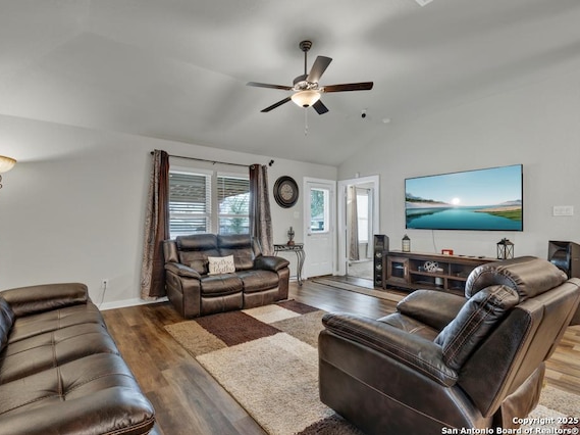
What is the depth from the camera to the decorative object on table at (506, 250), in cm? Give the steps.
Edges: (505, 237), (505, 259)
Actual span across the line of sight ≈ 30.6 cm
Span in pixels = 259 - 237 = 22 px
Focal length ≈ 290 px
Depth = focal length * actual span / span in pixels = 290 * 30.6 / 22 = 403.4 cm
